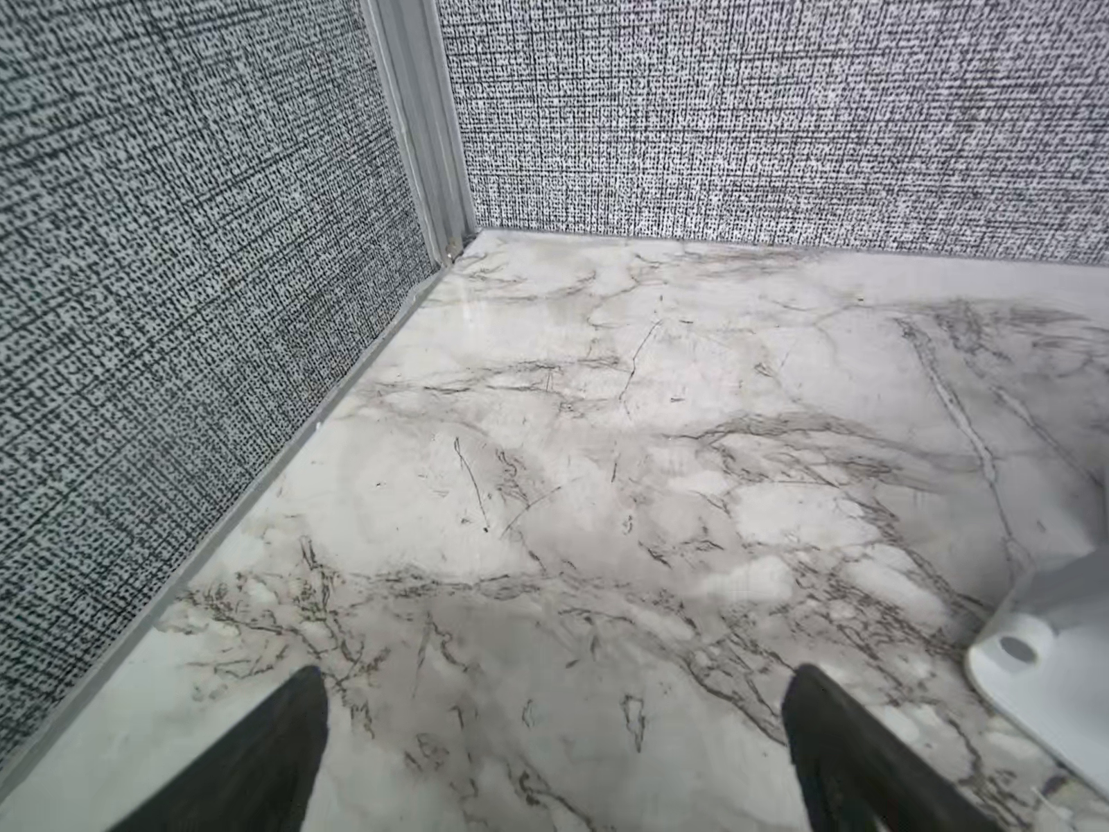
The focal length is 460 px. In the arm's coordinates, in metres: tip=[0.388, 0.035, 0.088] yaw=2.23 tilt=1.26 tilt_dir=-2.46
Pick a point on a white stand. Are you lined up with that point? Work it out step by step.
White stand: pixel (1084, 654)
Going straight down, the gripper lands at: (569, 789)
Gap right in the picture ≈ 0.175 m
Gap up in the picture ≈ 0.028 m
Picture right, in the arm's axes = (cos(yaw), sin(yaw)) = (cos(2.23), sin(2.23)) = (-0.612, 0.790)
Picture up, in the arm's axes = (-sin(yaw), cos(yaw)) = (-0.790, -0.612)
Move = gap right × picture right + gap up × picture up = 0.175 × (-0.612, 0.790) + 0.028 × (-0.790, -0.612) = (-0.129, 0.121) m
Goal = tip + move = (0.388, 0.035) + (-0.129, 0.121) = (0.259, 0.156) m
Length of the move = √((-0.129)² + 0.121²) = 0.177 m
Lined up (within 0.02 m)? 0.177 ≥ 0.02, so no
